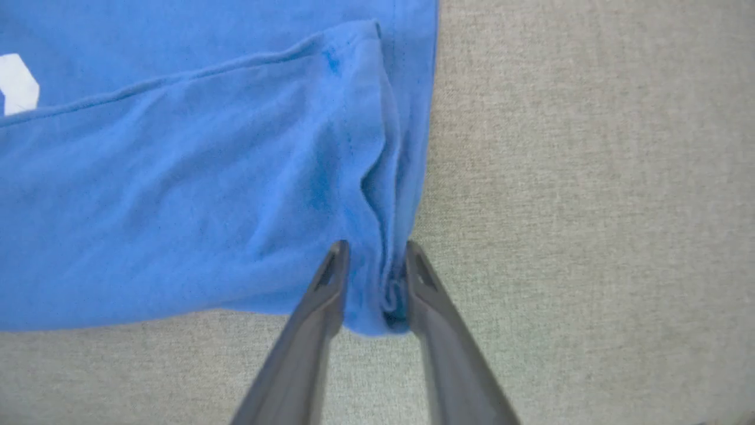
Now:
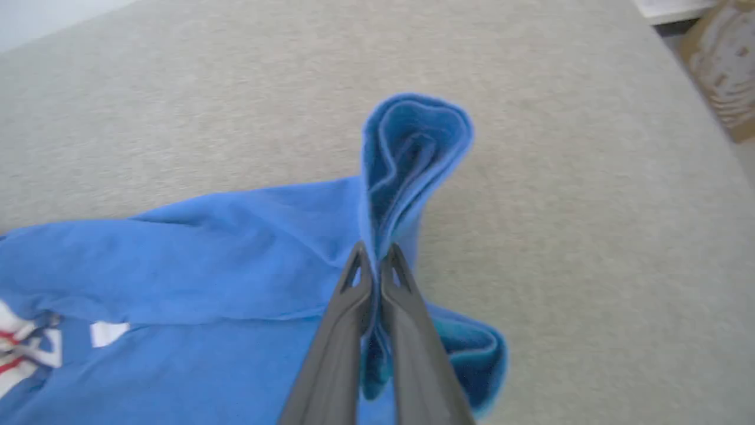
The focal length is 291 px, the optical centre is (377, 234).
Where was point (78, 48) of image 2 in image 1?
out of view
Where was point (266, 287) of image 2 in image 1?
[277, 67]
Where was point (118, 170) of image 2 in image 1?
out of view
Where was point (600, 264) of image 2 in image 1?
[702, 109]
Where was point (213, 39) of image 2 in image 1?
out of view
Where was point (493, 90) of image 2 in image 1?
out of view
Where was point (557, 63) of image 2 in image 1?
out of view
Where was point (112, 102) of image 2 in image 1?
out of view
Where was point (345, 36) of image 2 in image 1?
out of view
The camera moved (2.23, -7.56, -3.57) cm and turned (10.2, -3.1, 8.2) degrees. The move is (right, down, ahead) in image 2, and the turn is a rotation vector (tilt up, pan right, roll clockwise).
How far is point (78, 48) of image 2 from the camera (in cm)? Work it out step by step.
Same point in image 1: out of view, so can't triangulate
Estimated depth: about 28.4 cm
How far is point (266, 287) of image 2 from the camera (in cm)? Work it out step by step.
Same point in image 1: (277, 67)
Lens distortion: small
Without the rotation = (277, 67) rotated by (-10.2, 3.1, -8.2) degrees = (284, 145)
Shift in y = 145 - 287 = -142 px
Pixels from centre = 145 - 234 = -89 px
Depth = (focal length * move down - pixels from centre * move ahead) / shift = (291 * (-7.56) - (-89) * (-3.57)) / (-142) = (-2199.96 - 317.73) / (-142) = -2517.69 / (-142) = 17.7 cm
